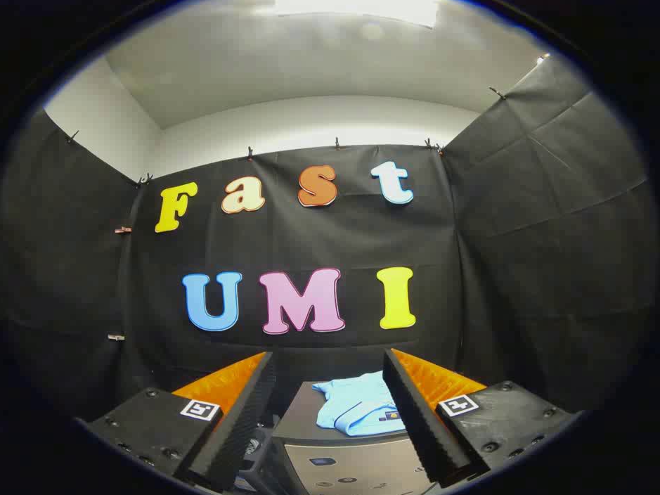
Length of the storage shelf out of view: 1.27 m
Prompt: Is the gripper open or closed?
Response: The gripper is open.

Prompt: Give me the range from the camera to the clothes at 362,408. Round it.
Response: 32 centimetres

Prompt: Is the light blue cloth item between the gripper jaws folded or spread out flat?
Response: Folded

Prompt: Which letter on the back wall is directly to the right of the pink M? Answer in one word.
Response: I

Prompt: In the actual world, the black cloth wall at 309,240 is how far from the clothes at 362,408? Round it.
Response: 83 centimetres

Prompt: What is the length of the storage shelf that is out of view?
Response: 1.27 m

Prompt: please estimate depth for point 377,230
Round it.
Response: 106 centimetres

